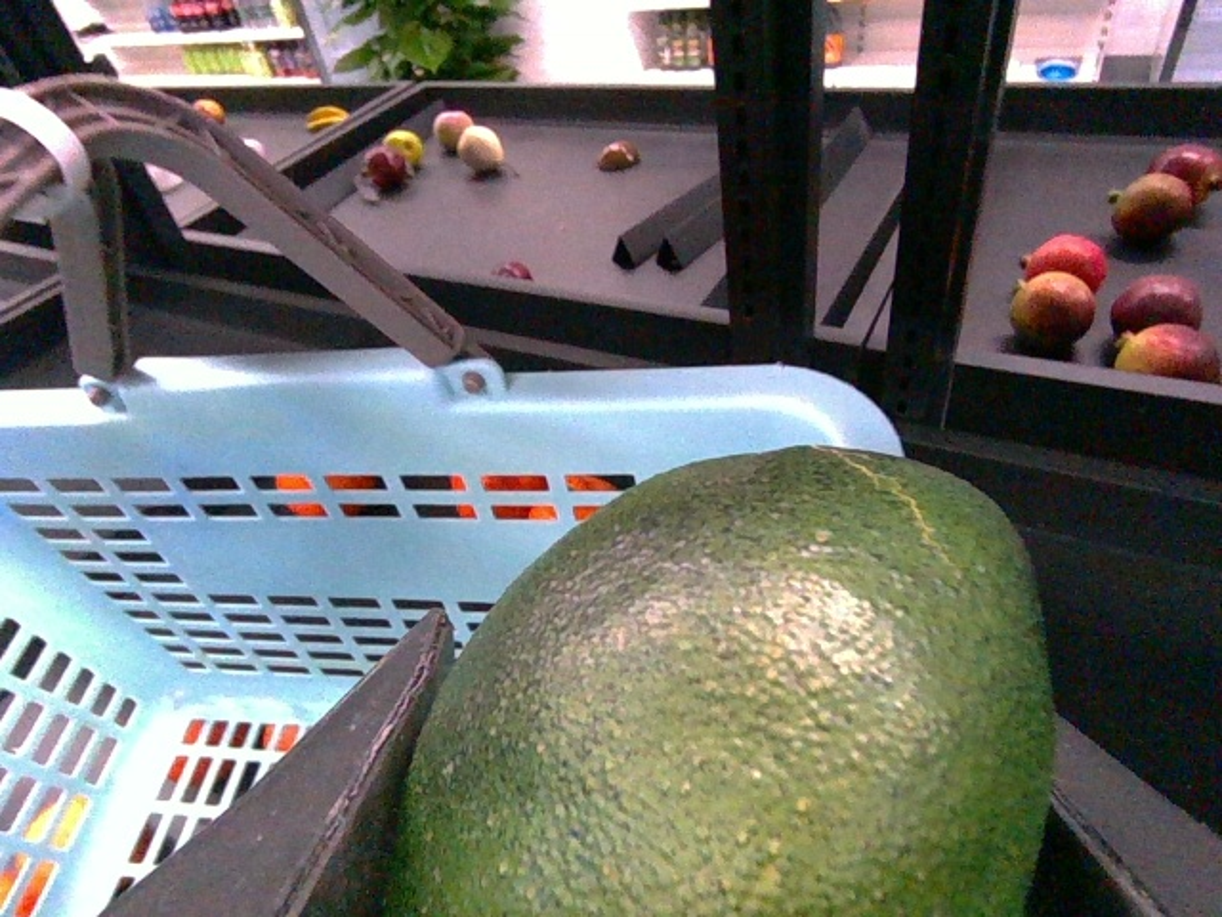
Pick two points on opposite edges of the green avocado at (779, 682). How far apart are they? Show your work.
Actual size ~ 5.6 cm
Opposite edges: (445, 682), (1049, 682)
Size in pixels = 1049 - 445 = 604 px
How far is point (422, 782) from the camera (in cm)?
7.0
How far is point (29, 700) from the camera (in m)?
0.34
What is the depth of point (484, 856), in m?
0.06
